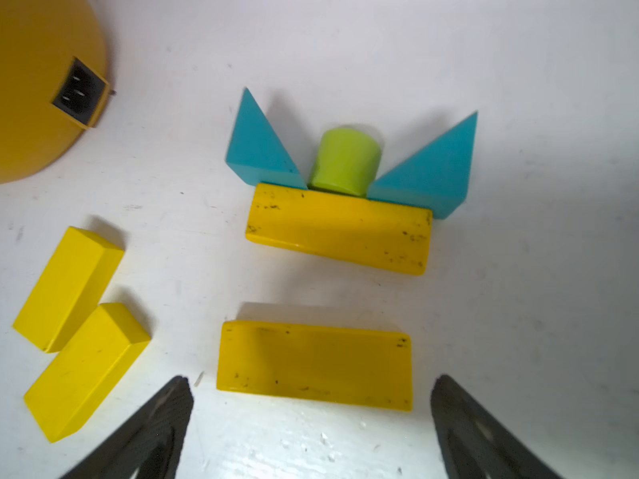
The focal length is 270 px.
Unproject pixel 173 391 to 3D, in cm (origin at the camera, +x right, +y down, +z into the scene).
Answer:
(-4.6, 4.5, 8.4)

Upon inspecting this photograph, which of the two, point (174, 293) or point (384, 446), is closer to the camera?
point (384, 446)

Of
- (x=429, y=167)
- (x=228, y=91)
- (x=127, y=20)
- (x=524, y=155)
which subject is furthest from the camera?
(x=127, y=20)

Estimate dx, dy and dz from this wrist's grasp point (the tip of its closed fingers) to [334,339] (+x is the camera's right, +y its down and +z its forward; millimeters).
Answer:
(9, -7, 29)

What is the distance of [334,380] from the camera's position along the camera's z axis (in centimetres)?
12.1

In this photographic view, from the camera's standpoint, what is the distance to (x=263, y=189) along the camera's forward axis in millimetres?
141

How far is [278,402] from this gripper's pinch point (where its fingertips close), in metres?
0.052

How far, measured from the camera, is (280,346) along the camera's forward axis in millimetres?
127

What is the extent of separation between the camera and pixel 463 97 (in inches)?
6.08

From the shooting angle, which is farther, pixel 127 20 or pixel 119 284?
pixel 127 20

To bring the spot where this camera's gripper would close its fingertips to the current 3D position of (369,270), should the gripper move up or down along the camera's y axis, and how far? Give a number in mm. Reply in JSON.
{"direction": "up", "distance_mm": 35}

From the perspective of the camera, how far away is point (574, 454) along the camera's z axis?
0.119m

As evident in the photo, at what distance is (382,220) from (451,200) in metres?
0.030

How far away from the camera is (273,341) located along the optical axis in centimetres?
12.7

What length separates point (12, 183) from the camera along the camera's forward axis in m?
0.182

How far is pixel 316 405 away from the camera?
0.437 feet

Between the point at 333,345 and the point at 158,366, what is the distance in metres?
0.100

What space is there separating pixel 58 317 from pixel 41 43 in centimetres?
14.0

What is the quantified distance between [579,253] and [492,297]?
0.149 ft

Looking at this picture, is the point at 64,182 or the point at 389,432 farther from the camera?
the point at 64,182

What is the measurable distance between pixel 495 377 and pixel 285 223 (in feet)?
0.392

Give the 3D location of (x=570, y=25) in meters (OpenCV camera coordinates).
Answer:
(0.141, -0.112, 0.155)

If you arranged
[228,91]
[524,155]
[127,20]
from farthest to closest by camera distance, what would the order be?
[127,20] → [228,91] → [524,155]

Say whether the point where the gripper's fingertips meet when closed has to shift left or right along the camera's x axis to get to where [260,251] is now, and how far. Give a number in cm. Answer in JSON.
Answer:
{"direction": "left", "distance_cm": 3.1}

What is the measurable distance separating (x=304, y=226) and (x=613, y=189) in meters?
0.153

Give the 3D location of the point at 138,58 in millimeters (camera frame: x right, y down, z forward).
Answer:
(-131, -122, 189)

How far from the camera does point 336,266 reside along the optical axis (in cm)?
14.4
